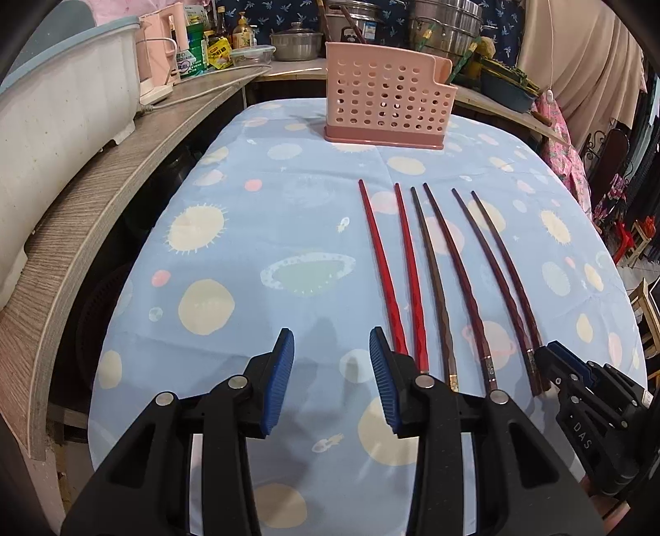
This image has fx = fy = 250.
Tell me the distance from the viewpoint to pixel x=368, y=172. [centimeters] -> 28.0 centimeters
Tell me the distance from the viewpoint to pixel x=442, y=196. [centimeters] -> 26.1 centimeters
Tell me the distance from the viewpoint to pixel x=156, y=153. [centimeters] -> 20.5 centimeters
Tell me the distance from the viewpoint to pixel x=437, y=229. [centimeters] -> 23.0 centimeters
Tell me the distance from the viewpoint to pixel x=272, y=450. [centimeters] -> 12.1 centimeters
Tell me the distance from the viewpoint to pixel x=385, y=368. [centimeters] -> 9.2 centimeters
